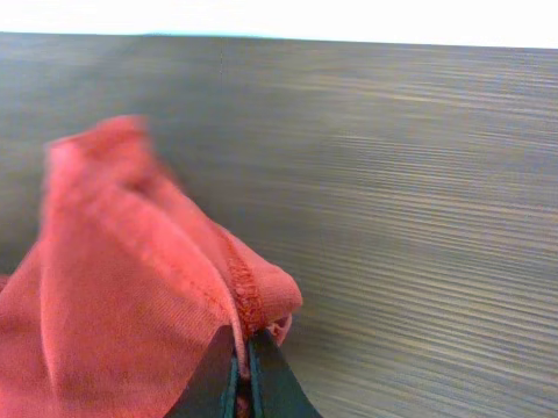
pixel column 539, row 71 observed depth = 7 inches
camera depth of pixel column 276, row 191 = 7 inches
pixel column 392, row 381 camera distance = 6 inches
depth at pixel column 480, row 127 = 7 inches
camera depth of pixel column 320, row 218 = 7 inches
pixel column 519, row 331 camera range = 6 inches
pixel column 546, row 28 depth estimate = 7 inches
